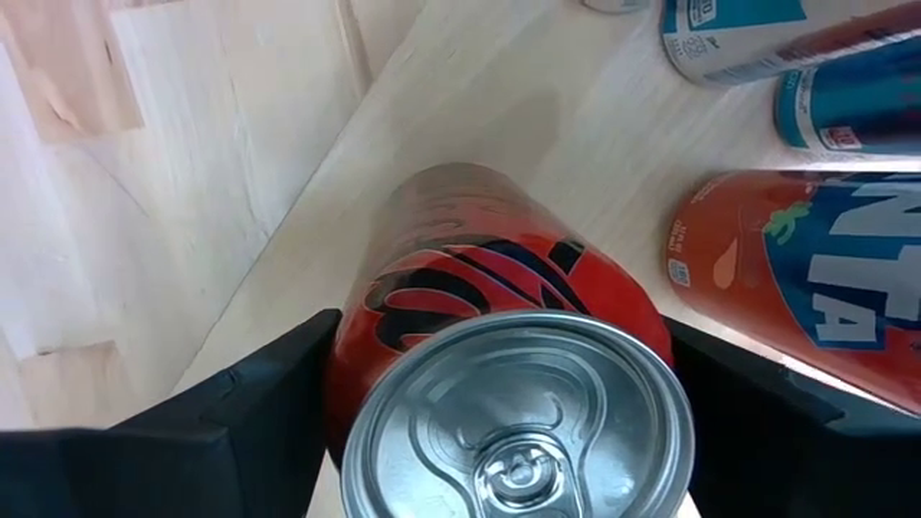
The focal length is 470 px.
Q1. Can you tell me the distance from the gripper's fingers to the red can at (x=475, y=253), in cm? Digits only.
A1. 4.0

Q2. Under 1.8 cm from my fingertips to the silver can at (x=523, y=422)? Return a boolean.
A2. false

